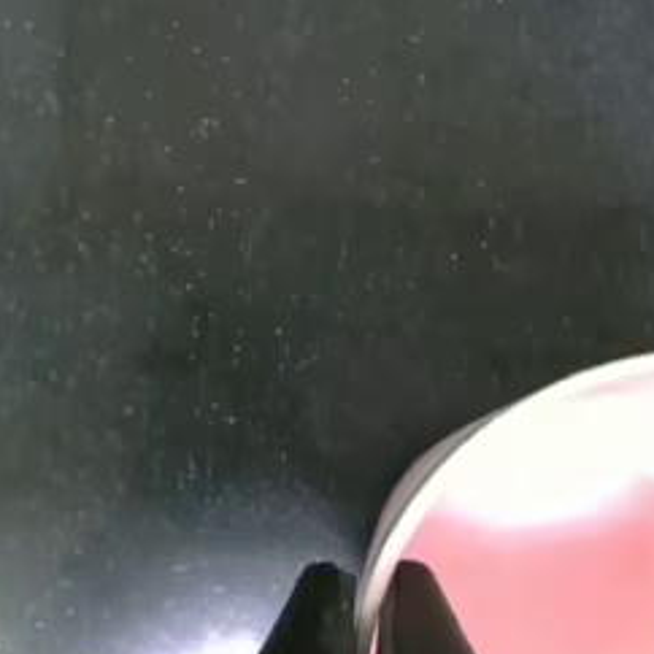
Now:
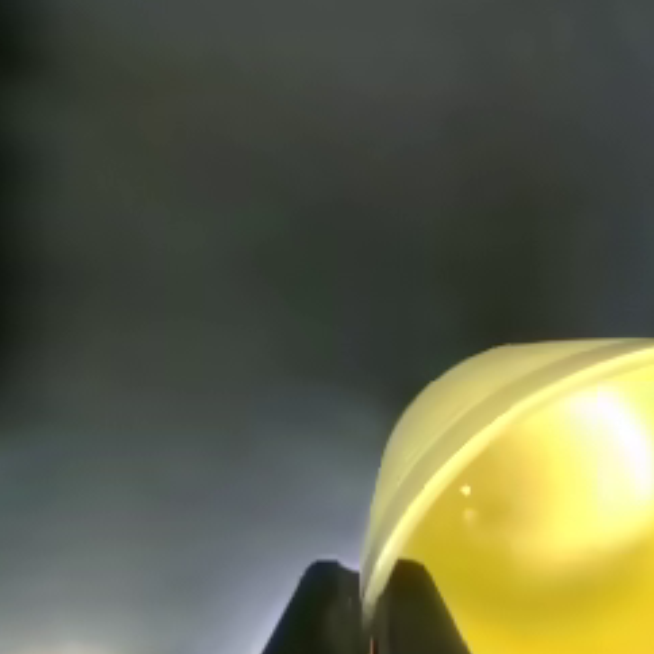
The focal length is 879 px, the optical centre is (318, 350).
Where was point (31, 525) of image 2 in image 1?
out of view
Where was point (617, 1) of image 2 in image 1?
[226, 144]
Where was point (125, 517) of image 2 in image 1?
out of view
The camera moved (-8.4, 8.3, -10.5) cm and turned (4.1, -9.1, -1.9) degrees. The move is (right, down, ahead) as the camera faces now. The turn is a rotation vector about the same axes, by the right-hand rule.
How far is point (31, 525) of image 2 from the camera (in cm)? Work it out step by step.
In image 1: out of view, so can't triangulate
Depth ≈ 25.0 cm
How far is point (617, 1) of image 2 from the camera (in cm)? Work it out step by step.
In image 1: (226, 144)
Lens distortion: small
Without the rotation = (226, 144) rotated by (-4.1, 9.1, 1.9) degrees = (372, 209)
Disparity in x = 372 - 617 = -245 px
Pixels from centre = 372 - 318 = 54 px
Depth = (focal length · move right - pixels from centre · move ahead) / disparity = (879 · (-8.4) - 54 · (-10.5)) / (-245) = (-7383.6 - (-567)) / (-245) = -6816.6 / (-245) = 27.8 cm
